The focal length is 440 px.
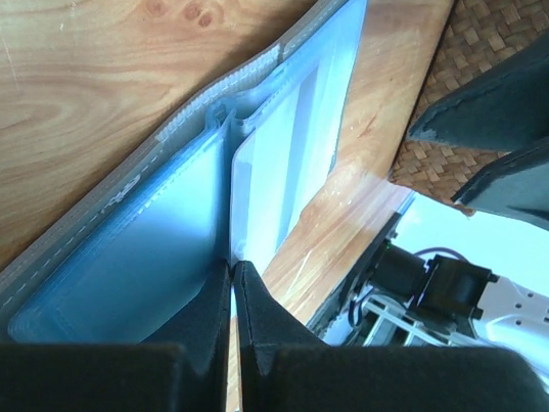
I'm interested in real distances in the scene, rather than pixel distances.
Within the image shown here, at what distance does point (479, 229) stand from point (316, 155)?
0.733m

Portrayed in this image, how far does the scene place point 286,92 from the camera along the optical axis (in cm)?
13.6

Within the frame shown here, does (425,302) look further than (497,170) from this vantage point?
Yes

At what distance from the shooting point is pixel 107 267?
93mm

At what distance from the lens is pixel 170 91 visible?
0.096 m

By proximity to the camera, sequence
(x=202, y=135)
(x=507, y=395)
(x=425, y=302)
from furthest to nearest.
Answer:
(x=425, y=302)
(x=202, y=135)
(x=507, y=395)

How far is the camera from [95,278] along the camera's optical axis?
0.091 m

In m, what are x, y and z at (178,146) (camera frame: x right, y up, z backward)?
(-0.023, 0.014, -0.103)

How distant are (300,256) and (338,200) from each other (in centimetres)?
5.0

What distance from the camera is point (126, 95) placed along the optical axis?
84mm

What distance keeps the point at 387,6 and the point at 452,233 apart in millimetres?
724

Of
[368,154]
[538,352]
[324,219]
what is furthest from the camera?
[538,352]

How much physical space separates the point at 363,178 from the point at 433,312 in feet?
0.921

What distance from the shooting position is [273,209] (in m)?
0.164

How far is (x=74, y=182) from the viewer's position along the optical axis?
0.082 m

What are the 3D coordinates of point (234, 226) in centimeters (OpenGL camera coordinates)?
(-1.2, -0.6, -13.5)

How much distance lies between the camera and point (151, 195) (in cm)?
9.7

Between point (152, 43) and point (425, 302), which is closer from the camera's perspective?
point (152, 43)

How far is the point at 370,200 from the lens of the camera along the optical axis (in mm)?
409

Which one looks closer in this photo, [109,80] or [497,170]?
[109,80]

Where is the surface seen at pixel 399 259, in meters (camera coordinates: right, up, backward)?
(0.156, -0.067, -0.573)

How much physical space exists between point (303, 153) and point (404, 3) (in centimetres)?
10.9
